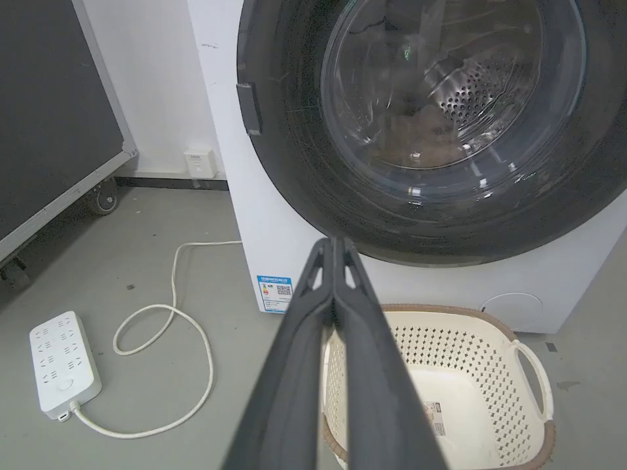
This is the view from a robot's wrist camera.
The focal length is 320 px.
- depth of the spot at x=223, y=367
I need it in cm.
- 64.3 centimetres.
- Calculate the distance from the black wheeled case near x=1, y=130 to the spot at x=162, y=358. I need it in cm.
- 63.1 centimetres.
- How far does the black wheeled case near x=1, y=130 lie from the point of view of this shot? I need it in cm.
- 72.9 centimetres.
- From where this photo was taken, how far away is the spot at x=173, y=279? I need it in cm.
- 85.4 centimetres.
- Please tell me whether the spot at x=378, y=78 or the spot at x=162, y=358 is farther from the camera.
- The spot at x=162, y=358.
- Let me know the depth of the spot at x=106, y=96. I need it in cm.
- 102.6 centimetres.
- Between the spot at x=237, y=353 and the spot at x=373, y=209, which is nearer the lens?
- The spot at x=373, y=209.
